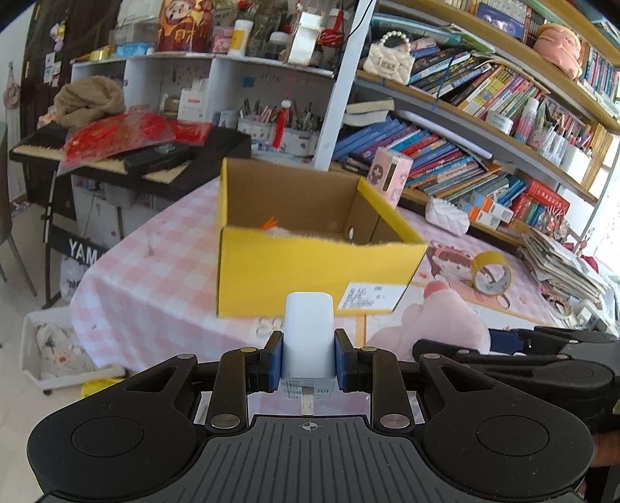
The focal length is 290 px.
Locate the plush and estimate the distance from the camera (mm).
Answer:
(442, 321), 186 mm

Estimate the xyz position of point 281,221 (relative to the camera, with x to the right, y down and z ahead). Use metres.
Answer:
(-0.052, -0.079, 0.492)

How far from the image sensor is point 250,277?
0.28 meters

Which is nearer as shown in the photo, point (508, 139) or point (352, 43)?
point (352, 43)

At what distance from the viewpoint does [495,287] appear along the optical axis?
0.51 meters

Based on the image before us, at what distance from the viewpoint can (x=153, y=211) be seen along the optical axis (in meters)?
1.02

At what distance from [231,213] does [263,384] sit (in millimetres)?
399

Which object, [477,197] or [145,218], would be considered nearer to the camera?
[477,197]

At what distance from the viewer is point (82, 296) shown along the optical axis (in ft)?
1.04

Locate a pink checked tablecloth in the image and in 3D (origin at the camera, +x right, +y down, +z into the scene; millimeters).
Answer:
(155, 271), at (-203, 5, 338)

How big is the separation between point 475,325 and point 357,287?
173 mm

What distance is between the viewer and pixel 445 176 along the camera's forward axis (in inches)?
30.69

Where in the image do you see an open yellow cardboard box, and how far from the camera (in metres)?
(310, 271), 0.299 metres

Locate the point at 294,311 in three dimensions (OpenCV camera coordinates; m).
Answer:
(-0.008, 0.022, 0.139)

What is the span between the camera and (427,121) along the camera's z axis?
2.208ft

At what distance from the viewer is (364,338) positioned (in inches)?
13.44

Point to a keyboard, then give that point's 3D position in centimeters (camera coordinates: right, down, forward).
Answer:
[116,155], at (-49.1, -28.2, 56.8)

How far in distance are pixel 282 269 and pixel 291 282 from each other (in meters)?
0.02

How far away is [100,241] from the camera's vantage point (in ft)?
3.62

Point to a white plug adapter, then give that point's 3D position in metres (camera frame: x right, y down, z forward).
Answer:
(309, 333), at (-0.001, 0.031, 0.131)

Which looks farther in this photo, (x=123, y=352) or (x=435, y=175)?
(x=435, y=175)

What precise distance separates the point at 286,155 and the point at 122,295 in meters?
0.72
